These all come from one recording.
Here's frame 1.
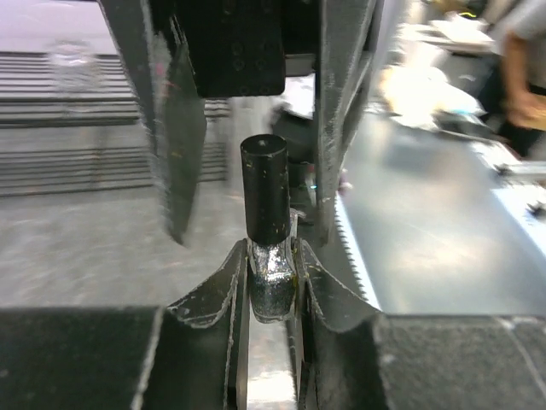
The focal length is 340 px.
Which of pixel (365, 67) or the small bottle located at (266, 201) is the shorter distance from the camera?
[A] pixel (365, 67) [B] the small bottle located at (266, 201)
[B] the small bottle located at (266, 201)
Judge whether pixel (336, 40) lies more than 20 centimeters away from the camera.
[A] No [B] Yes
[A] No
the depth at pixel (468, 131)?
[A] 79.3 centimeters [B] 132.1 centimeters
[A] 79.3 centimeters
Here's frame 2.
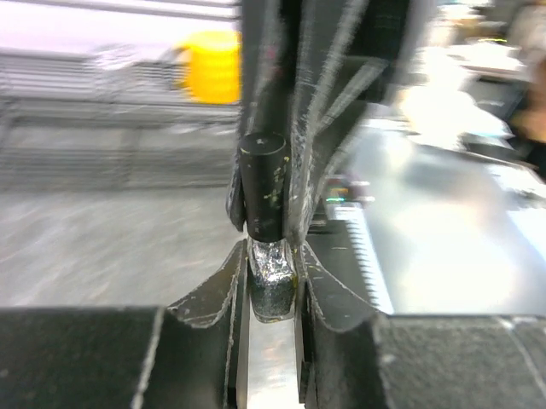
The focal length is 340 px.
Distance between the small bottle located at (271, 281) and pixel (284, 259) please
0.9 centimeters.
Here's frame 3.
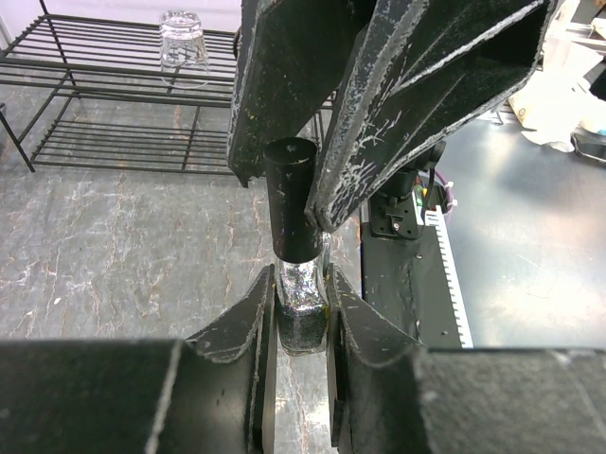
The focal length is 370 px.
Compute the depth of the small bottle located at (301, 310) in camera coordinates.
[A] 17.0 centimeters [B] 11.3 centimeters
[B] 11.3 centimeters
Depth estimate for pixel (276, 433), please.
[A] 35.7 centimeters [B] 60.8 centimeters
[A] 35.7 centimeters
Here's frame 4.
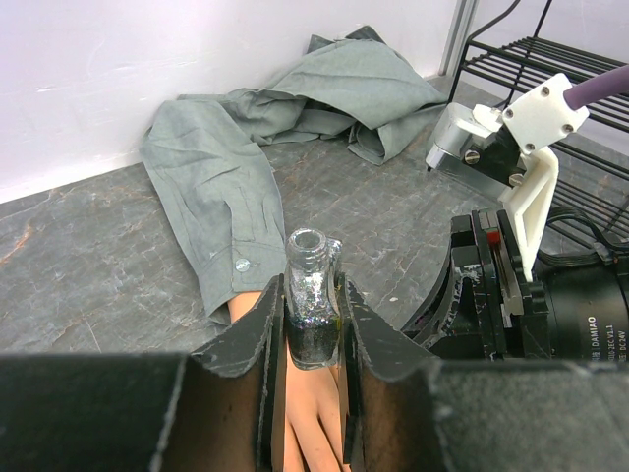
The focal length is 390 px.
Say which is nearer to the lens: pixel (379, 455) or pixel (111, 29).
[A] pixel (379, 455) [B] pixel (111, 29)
[A] pixel (379, 455)
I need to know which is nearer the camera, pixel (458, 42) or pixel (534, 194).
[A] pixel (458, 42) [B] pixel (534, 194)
[B] pixel (534, 194)
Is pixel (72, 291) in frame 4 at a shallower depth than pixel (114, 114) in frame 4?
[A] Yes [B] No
[A] Yes
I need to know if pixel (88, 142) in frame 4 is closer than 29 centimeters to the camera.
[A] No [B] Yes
[A] No
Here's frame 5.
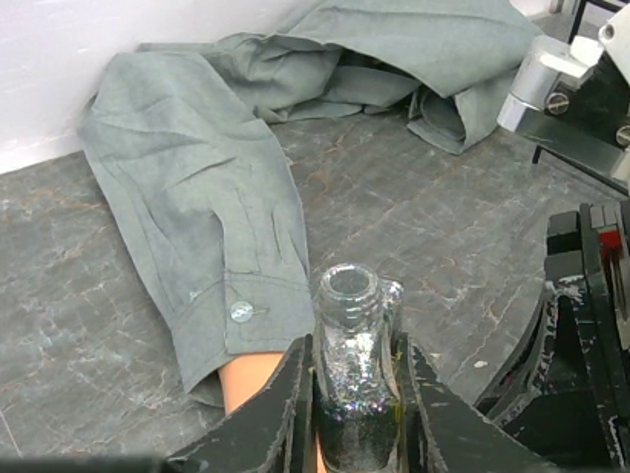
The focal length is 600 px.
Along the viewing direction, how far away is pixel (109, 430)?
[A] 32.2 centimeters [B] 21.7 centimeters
[A] 32.2 centimeters
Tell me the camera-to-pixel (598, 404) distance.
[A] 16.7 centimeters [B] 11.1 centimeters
[A] 16.7 centimeters
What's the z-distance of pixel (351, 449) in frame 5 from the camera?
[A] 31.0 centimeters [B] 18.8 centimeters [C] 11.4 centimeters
[C] 11.4 centimeters
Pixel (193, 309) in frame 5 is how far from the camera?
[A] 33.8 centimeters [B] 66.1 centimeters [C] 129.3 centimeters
[A] 33.8 centimeters
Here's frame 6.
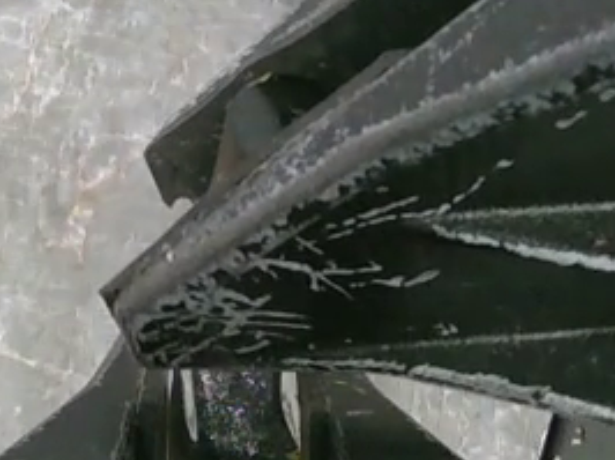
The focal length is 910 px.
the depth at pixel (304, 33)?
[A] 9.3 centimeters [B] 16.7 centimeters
[A] 9.3 centimeters
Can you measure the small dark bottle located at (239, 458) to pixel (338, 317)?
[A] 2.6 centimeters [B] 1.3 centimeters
[A] 2.6 centimeters
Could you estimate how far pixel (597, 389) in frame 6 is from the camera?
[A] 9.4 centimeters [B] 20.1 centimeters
[A] 9.4 centimeters
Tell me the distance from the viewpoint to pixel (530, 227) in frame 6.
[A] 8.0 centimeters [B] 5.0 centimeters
[A] 8.0 centimeters
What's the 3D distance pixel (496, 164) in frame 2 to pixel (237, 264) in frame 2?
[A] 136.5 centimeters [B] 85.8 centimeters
[B] 85.8 centimeters
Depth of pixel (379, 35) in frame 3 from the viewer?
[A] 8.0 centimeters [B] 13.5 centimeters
[A] 8.0 centimeters
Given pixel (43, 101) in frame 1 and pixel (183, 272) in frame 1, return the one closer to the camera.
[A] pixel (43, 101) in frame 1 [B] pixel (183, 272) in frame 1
[B] pixel (183, 272) in frame 1
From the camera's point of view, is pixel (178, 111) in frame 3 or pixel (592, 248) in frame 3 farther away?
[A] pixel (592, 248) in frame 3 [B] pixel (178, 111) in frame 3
[B] pixel (178, 111) in frame 3
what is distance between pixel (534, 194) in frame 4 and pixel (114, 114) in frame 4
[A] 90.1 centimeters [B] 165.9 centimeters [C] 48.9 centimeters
[C] 48.9 centimeters
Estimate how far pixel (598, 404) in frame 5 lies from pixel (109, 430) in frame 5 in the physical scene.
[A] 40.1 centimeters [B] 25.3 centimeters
[B] 25.3 centimeters
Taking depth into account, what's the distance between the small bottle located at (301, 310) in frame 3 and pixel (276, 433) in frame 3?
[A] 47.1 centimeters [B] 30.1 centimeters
[B] 30.1 centimeters
